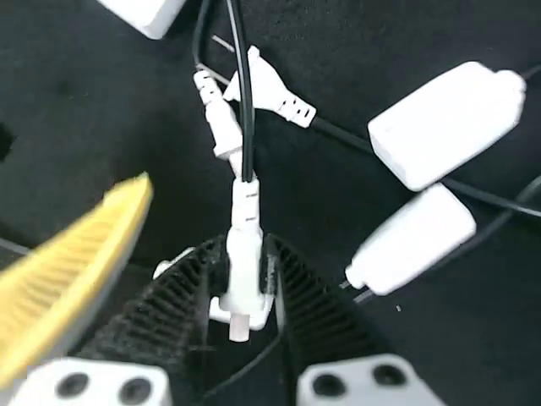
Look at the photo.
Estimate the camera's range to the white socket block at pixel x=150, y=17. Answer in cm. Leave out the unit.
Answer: 14.7
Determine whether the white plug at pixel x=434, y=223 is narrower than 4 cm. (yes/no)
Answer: Yes
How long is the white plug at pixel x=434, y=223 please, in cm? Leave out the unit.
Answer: 5.8
